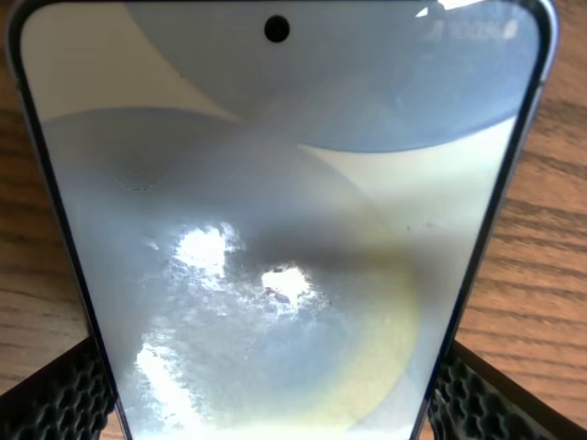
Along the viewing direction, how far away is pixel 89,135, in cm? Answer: Somewhere near 5.9 centimeters.
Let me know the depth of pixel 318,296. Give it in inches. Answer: About 3.0 inches from the camera.
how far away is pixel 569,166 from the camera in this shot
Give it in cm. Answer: 8.6 centimeters or so.
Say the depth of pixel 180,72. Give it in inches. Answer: Around 2.2 inches.
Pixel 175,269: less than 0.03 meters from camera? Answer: No.
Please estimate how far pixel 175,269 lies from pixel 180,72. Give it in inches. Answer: 1.4 inches or so.
